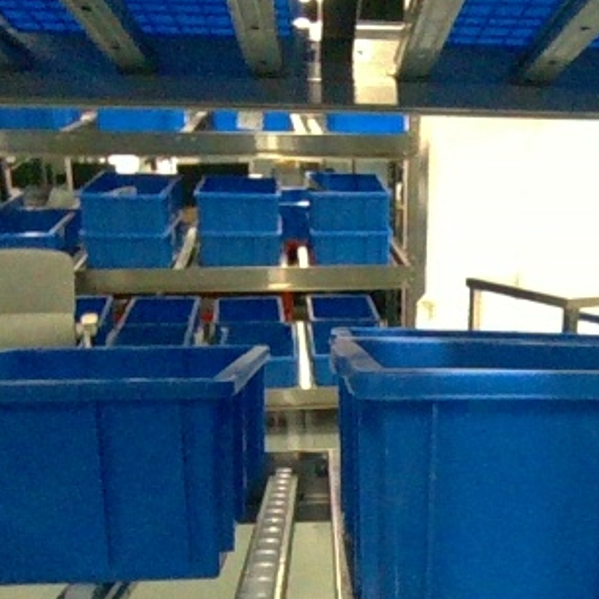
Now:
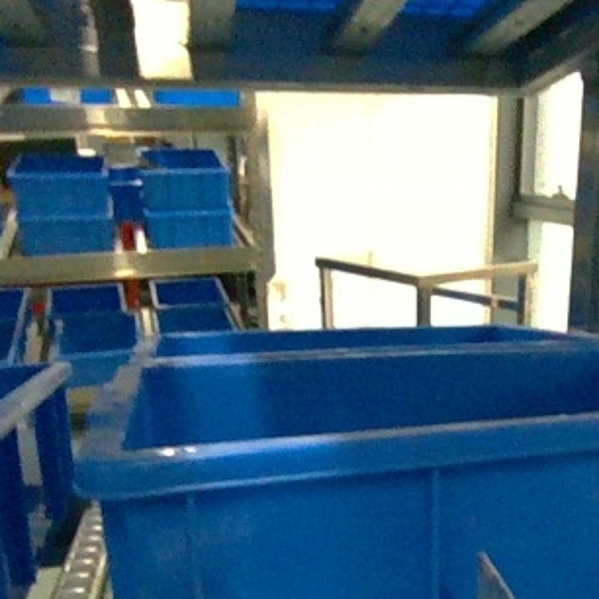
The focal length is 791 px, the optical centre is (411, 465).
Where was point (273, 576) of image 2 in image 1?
[488, 477]
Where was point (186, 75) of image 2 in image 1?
[393, 102]
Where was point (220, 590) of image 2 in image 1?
[447, 483]
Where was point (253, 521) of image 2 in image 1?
[479, 431]
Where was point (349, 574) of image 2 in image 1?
[546, 483]
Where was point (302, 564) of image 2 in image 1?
[511, 470]
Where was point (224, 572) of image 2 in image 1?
[452, 469]
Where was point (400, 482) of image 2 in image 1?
[593, 411]
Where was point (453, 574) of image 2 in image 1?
out of view
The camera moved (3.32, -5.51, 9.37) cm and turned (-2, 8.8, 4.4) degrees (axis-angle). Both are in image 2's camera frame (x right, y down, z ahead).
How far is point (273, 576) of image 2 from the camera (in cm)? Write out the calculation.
Match in image 1: (488, 477)
Lens distortion: small
Corrected for the turn = (488, 477) rotated by (2, -8.8, -4.4) degrees = (366, 448)
Shift in y = 448 - 576 = -128 px
Pixels from centre = 448 - 465 = -17 px
Depth = (focal length · move down - pixels from centre · move ahead) / shift = (791 · (-5.51) - (-17) · 9.37) / (-128) = (-4358.41 - (-159.29)) / (-128) = -4199.12 / (-128) = 32.8 cm
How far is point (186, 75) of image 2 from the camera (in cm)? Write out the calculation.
Match in image 1: (393, 102)
Lens distortion: small
Corrected for the turn = (393, 102) rotated by (2, -8.8, -4.4) degrees = (239, 68)
Shift in x = 239 - 186 = 53 px
Pixels from centre = 239 - 411 = -172 px
Depth = (focal length · move right - pixels from centre · move ahead) / shift = (791 · 3.32 - (-172) · 9.37) / 53 = (2626.12 - (-1611.64)) / 53 = 4237.76 / 53 = 80.0 cm
